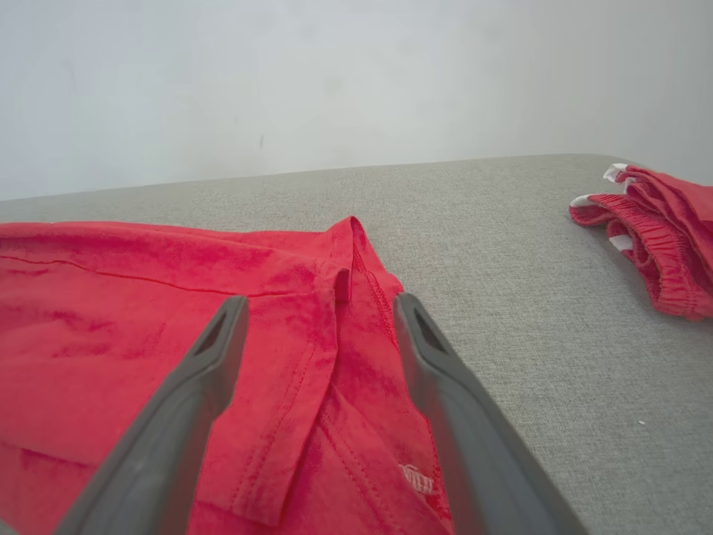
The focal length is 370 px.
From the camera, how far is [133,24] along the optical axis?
498 millimetres

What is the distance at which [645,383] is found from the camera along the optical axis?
0.179m

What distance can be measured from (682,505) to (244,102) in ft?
2.032

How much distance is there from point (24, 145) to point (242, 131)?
0.370 metres

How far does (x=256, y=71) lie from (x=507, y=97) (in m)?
0.372

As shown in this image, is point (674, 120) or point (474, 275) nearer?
point (474, 275)

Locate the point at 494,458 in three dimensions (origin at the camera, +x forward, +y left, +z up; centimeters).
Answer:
(6.2, -2.4, -3.3)

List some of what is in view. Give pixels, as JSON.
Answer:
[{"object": "small white logo", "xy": [415, 479]}]

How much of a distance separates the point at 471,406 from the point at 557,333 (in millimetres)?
158

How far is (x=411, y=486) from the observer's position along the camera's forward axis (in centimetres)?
12.2

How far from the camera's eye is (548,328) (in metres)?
0.207

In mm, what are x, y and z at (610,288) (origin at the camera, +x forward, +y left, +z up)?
(232, -156, -13)

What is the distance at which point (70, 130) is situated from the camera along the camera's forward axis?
0.564m

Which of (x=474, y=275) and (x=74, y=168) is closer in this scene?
(x=474, y=275)

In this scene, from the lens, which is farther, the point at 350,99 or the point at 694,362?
the point at 350,99

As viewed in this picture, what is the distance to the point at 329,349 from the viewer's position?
175mm

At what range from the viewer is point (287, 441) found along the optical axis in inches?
5.49

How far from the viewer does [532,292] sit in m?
0.231
